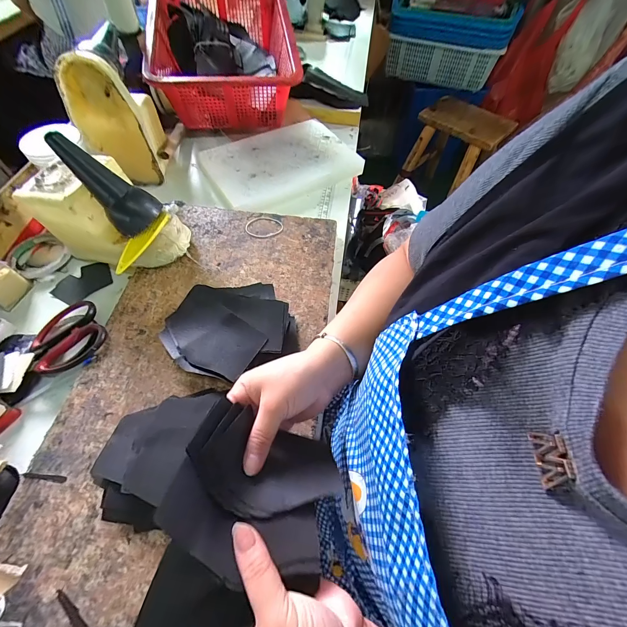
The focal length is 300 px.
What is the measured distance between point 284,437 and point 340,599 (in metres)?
0.125

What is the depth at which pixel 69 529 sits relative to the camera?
294 mm

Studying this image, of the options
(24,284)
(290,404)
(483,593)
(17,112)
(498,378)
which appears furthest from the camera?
(17,112)

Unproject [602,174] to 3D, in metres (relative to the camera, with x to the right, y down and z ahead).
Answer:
(0.151, -0.073, 0.158)

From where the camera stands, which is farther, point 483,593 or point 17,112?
point 17,112

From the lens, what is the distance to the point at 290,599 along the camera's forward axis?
189 mm

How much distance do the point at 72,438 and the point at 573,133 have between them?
0.503 m

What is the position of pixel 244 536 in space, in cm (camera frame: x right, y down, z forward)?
(-4.7, 15.0, 20.4)

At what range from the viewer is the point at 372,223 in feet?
3.030

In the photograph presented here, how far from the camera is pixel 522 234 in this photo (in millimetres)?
172

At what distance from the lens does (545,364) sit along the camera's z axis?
0.499 feet

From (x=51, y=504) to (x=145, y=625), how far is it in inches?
8.43

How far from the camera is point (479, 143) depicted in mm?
1190

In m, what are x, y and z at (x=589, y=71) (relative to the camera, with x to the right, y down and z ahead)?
(1.104, -0.968, 1.209)

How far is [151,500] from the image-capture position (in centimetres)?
28.9

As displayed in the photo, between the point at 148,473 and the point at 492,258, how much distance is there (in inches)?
13.88

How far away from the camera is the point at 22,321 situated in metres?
0.444

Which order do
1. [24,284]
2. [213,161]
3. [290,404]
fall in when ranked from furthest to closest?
[213,161]
[24,284]
[290,404]

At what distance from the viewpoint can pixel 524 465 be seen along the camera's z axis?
0.151 m

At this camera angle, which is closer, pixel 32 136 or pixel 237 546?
pixel 237 546

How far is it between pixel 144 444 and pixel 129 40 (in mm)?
769

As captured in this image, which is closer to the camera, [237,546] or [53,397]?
[237,546]

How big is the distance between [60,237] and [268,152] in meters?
0.393
